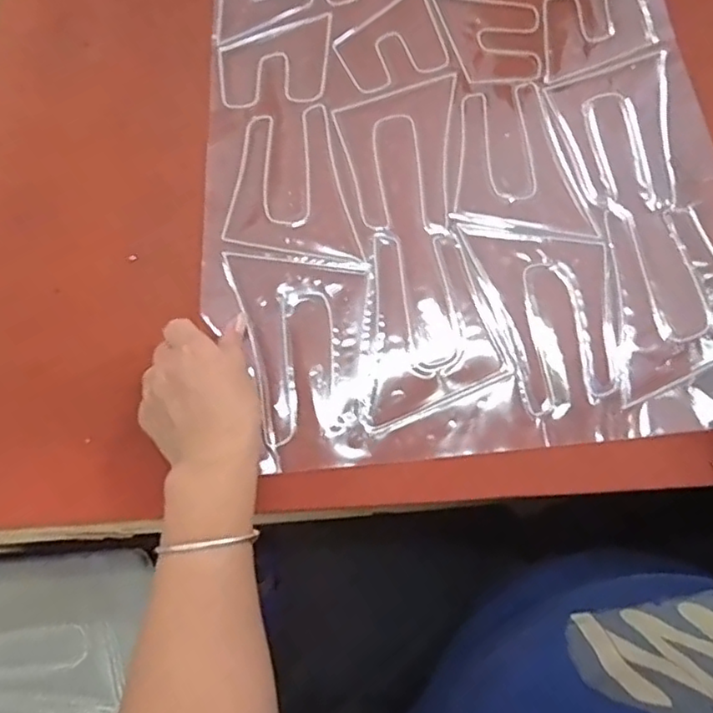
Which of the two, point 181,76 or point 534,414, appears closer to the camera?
point 534,414

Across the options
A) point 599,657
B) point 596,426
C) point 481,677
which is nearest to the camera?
point 599,657

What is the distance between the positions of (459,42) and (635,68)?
167mm

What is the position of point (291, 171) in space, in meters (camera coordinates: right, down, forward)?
(-0.056, -0.163, 0.523)

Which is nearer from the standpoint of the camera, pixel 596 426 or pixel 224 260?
pixel 596 426

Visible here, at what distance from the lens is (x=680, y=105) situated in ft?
1.607

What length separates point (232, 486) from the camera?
399 mm

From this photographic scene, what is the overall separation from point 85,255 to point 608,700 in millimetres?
471

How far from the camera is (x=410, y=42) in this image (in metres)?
0.549

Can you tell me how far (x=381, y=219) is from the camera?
1.644ft

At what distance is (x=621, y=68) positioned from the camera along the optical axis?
1.693 feet

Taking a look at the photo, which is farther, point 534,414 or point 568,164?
point 568,164

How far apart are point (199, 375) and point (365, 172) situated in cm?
22.4

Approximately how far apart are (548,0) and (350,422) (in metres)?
0.451

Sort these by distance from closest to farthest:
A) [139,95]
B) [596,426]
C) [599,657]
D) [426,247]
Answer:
1. [599,657]
2. [596,426]
3. [426,247]
4. [139,95]

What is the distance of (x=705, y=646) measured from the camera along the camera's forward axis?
0.283 meters

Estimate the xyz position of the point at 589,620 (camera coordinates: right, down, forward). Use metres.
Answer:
(0.118, 0.132, 0.314)

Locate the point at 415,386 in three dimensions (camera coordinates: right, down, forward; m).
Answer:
(0.046, 0.021, 0.469)

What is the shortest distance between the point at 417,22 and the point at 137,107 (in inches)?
10.83

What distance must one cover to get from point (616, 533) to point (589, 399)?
0.154m

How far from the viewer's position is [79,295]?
0.510m

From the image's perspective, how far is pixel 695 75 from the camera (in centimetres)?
49.9

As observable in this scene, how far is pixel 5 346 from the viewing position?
485 millimetres
